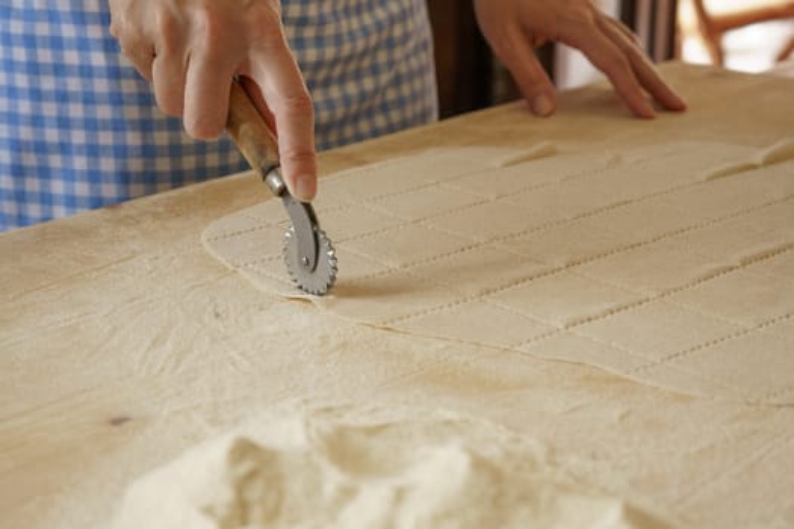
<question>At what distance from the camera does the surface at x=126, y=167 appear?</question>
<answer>The depth is 49.6in.</answer>
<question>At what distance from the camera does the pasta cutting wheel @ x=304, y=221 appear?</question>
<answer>The depth is 38.9in.</answer>
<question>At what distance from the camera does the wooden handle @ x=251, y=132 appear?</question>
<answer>The depth is 39.4in.</answer>
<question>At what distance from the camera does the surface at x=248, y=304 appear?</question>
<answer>The depth is 39.3in.</answer>
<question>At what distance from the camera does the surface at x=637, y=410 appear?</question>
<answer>The depth is 34.6in.</answer>
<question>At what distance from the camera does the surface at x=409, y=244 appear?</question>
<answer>The depth is 42.5in.</answer>
